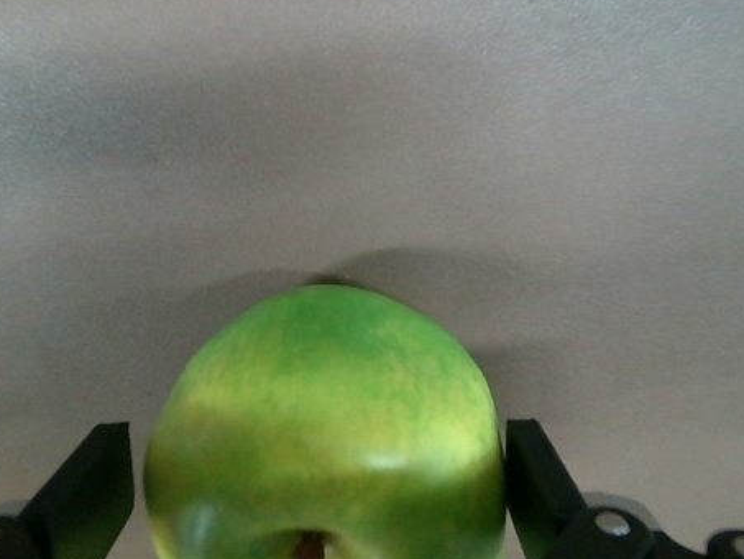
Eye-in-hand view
How far away from the fingertips is the apple seen at 324,446? Use a full sentence.
The distance separating the apple seen at 324,446 from the fingertips is 4.5 centimetres.
